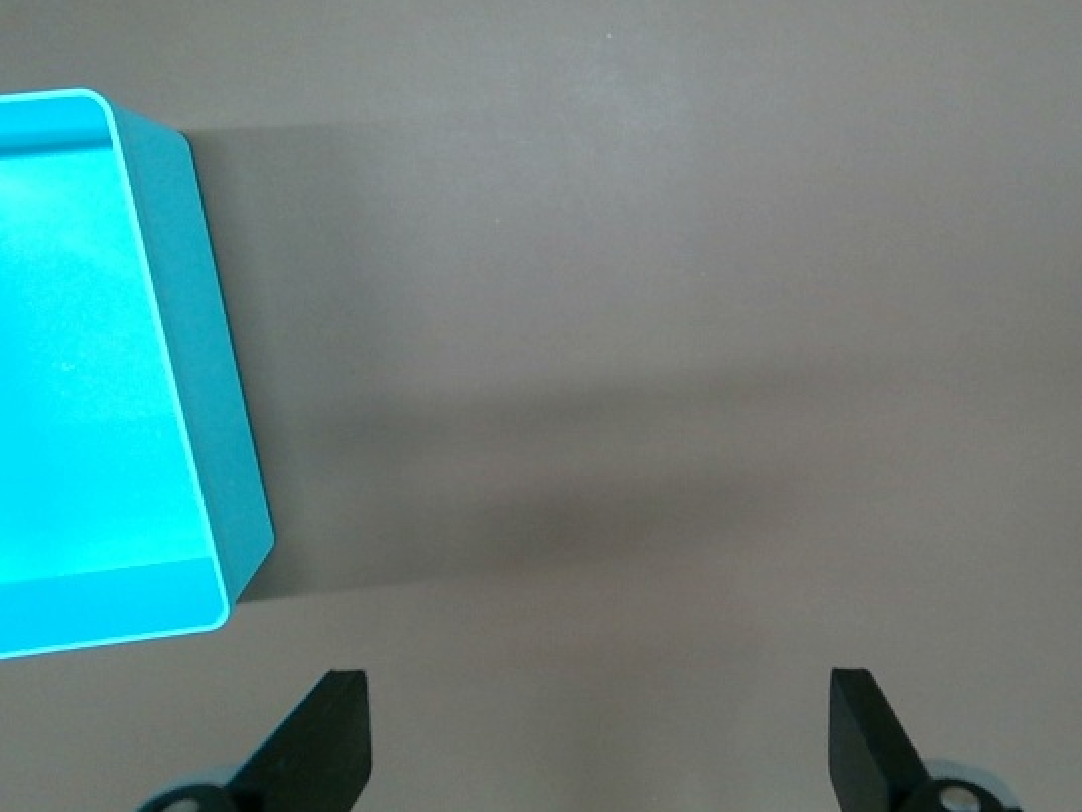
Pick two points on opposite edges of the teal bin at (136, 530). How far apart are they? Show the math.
Real size: about 32.0 cm
Edge pixels: (136, 115), (136, 639)
Size in the image = 639 - 115 = 524 px
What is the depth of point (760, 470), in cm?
59.7
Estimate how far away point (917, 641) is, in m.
0.642
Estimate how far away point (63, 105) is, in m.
0.428
